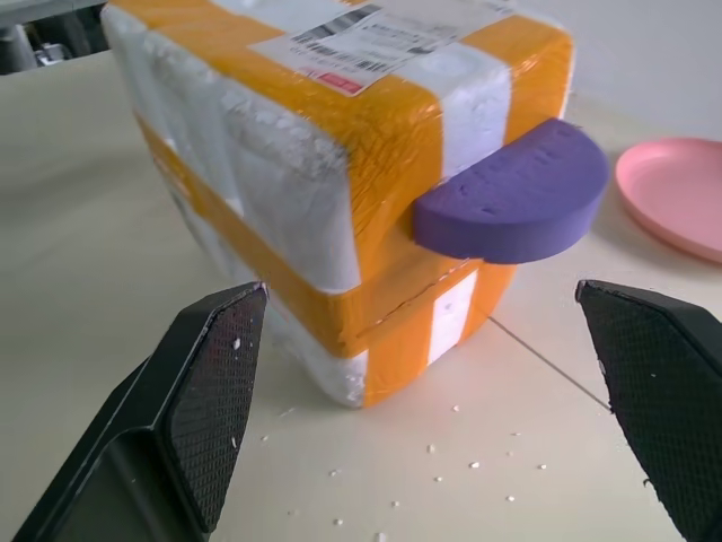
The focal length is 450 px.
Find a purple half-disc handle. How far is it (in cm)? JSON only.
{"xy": [513, 192], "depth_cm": 17.0}
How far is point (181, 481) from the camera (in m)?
0.06
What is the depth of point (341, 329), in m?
0.21
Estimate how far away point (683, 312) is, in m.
0.07
